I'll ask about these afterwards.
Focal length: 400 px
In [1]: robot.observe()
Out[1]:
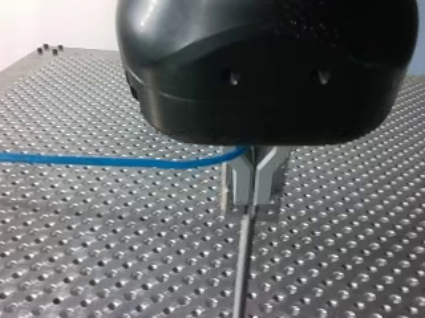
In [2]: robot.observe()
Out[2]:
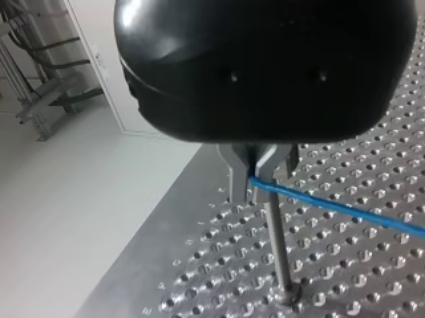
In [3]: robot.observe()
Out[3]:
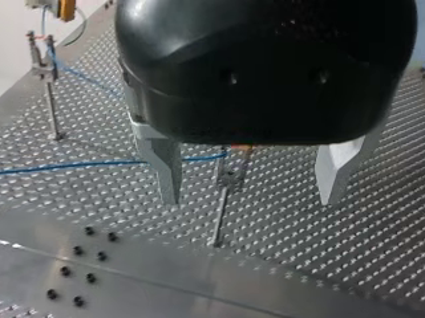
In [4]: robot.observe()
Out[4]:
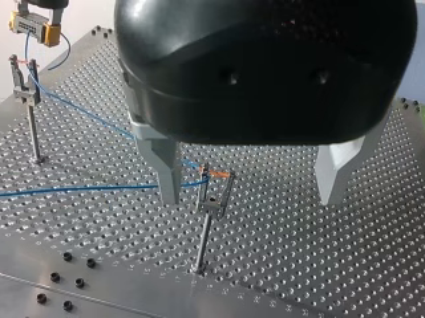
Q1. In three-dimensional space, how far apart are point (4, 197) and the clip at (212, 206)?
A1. approx. 307 millimeters

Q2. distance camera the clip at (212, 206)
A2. approx. 435 millimeters

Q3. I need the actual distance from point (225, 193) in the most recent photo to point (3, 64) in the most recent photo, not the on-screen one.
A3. approx. 1634 millimeters

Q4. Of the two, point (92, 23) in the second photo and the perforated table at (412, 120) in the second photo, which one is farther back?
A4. point (92, 23) in the second photo

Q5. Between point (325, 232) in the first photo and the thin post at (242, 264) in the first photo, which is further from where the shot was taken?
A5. point (325, 232) in the first photo

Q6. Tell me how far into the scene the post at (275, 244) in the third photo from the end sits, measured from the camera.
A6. approx. 224 millimeters

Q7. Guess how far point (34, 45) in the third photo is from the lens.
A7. approx. 533 millimeters

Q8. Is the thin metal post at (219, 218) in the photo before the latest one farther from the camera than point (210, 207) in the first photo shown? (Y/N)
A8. Y

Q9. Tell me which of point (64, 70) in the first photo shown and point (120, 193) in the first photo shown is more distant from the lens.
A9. point (64, 70) in the first photo shown

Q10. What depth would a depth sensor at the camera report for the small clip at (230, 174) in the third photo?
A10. approx. 442 millimeters

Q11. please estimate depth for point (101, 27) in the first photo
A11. approx. 846 millimeters

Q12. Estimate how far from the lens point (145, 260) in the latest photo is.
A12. approx. 510 millimeters

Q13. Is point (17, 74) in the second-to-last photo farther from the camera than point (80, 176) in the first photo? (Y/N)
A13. Y

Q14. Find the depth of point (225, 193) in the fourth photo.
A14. approx. 442 millimeters

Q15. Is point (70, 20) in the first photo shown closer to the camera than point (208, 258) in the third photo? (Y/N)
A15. N

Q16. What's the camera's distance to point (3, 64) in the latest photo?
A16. approx. 1736 millimeters

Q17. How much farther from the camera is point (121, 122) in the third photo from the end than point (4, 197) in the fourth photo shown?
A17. 1235 millimeters

